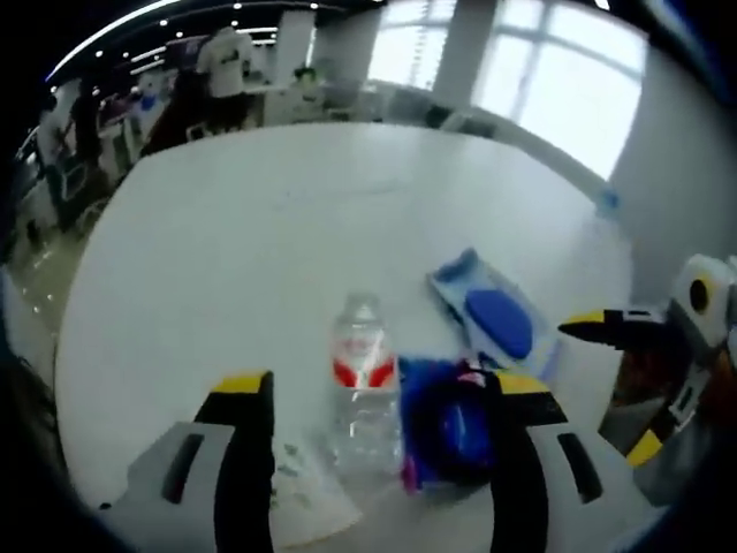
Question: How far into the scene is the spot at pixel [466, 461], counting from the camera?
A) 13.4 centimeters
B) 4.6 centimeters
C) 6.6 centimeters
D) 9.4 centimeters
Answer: A) 13.4 centimeters

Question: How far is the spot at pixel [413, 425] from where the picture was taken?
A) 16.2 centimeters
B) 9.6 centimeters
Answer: A) 16.2 centimeters

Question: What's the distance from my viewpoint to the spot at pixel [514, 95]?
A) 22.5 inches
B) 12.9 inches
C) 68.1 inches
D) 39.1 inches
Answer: C) 68.1 inches

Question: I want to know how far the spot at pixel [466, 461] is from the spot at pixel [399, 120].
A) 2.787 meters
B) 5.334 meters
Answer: A) 2.787 meters

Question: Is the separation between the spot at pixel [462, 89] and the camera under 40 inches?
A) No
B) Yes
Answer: A) No

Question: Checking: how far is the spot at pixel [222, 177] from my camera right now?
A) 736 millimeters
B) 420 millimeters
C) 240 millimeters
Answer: B) 420 millimeters

